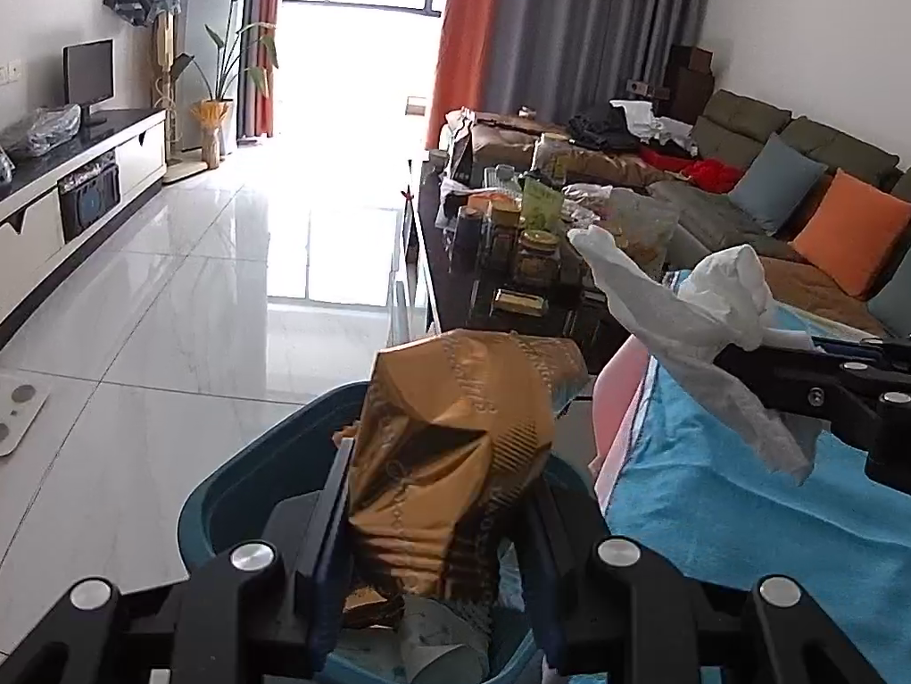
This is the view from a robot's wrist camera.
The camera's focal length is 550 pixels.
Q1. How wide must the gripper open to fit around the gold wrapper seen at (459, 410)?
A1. About 3.1 cm

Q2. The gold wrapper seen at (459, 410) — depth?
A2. About 8.9 cm

